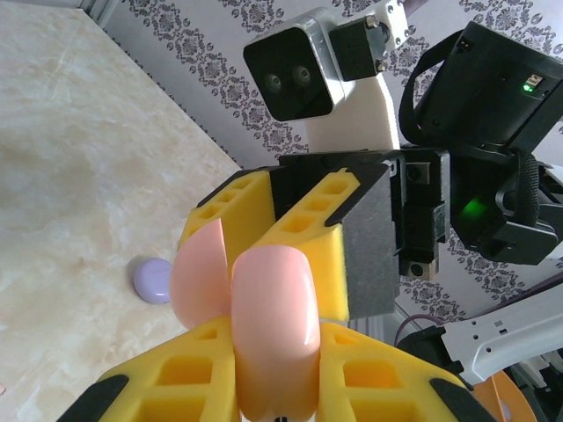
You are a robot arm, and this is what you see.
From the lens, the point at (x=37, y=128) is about 37.9 centimeters away.
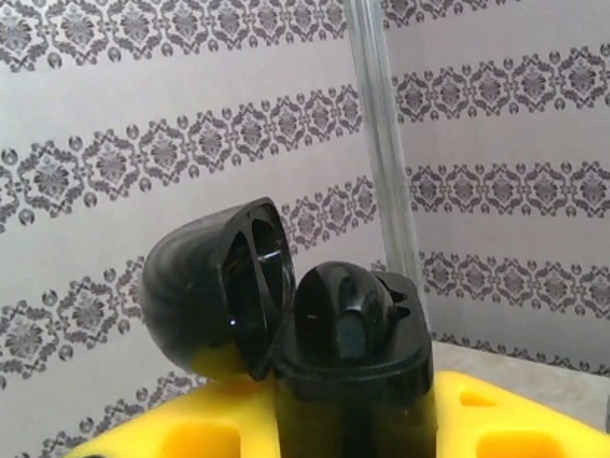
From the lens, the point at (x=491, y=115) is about 72.5 centimeters away.
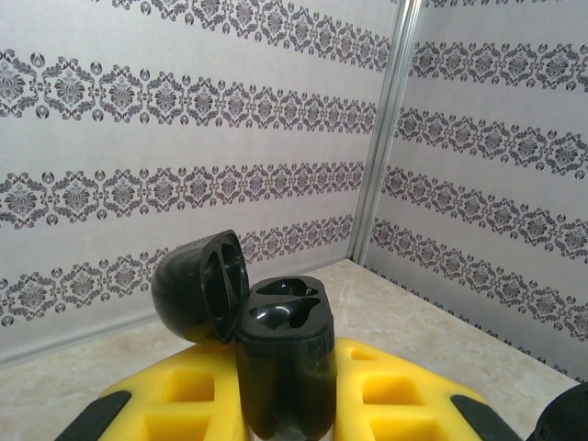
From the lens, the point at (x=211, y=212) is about 62.5 centimeters away.
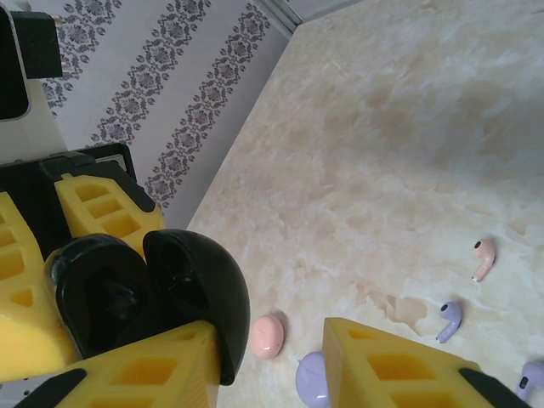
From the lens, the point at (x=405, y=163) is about 35.9 centimeters away.
